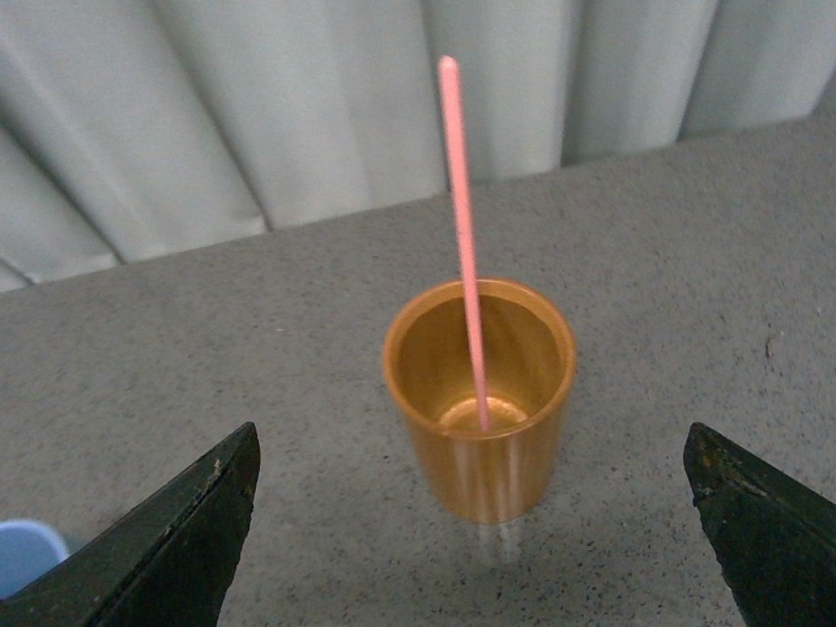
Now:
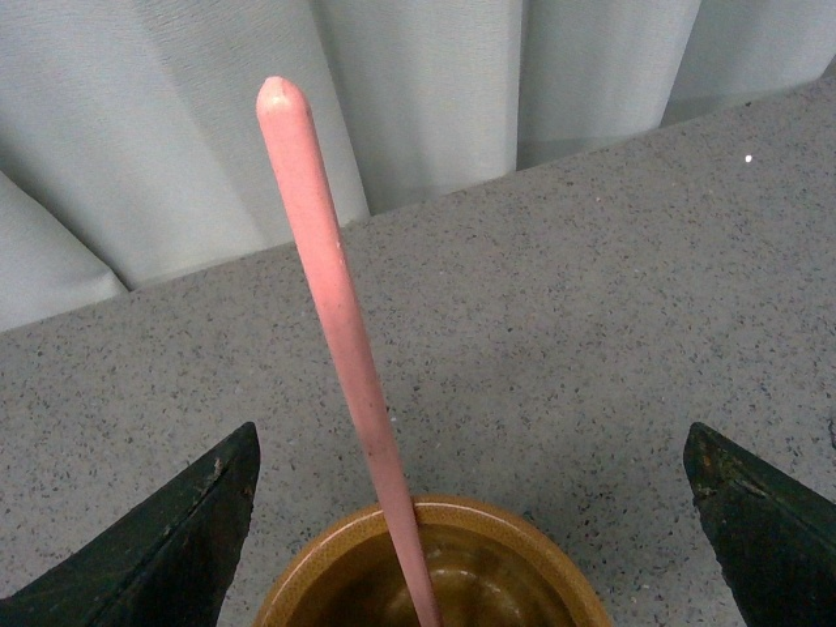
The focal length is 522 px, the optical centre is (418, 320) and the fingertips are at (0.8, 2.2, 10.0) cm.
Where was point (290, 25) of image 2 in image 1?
[410, 28]
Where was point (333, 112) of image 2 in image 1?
[429, 103]
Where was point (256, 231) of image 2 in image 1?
[367, 194]
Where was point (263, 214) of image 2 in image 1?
[374, 181]
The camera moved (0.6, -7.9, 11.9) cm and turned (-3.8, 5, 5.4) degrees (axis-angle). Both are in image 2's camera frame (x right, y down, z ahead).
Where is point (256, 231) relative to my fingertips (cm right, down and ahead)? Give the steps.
In image 1: (367, 194)
Lens distortion: small
Corrected for the turn = (367, 194) rotated by (3.8, -5, -5.4) degrees = (305, 163)
Shift in y = 163 - 231 = -68 px
Pixels from centre = 163 - 320 = -157 px
Depth = (focal length * move down - pixels from centre * move ahead) / shift = (522 * (-7.9) - (-157) * 11.9) / (-68) = (-4123.8 - (-1868.3)) / (-68) = -2255.5 / (-68) = 33.2 cm
Right of the camera = (x - centre x) * depth / focal length = (256 - 418) * 33.2 / 522 = -10.3 cm
Down from the camera = (y - centre y) * depth / focal length = (231 - 320) * 33.2 / 522 = -5.7 cm
Offset = (right, down, depth) - fingertips = (-10.3, -5.7, 33.2) - (0.8, 2.2, 10.0) = (-11.1, -7.9, 23.2) cm
Would the fingertips close on that exact spot? no
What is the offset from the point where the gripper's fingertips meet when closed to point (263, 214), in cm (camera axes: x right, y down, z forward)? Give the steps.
In image 1: (374, 181)
Lens distortion: small
Corrected for the turn = (374, 181) rotated by (3.8, -5, -5.4) degrees = (311, 148)
Shift in y = 148 - 214 = -66 px
Pixels from centre = 148 - 320 = -172 px
Depth = (focal length * move down - pixels from centre * move ahead) / shift = (522 * (-7.9) - (-172) * 11.9) / (-66) = (-4123.8 - (-2046.8)) / (-66) = -2077 / (-66) = 31.5 cm
Right of the camera = (x - centre x) * depth / focal length = (263 - 418) * 31.5 / 522 = -9.4 cm
Down from the camera = (y - centre y) * depth / focal length = (214 - 320) * 31.5 / 522 = -6.4 cm
Offset = (right, down, depth) - fingertips = (-9.4, -6.4, 31.5) - (0.8, 2.2, 10.0) = (-10.2, -8.6, 21.5) cm
Would the fingertips close on that exact spot? no
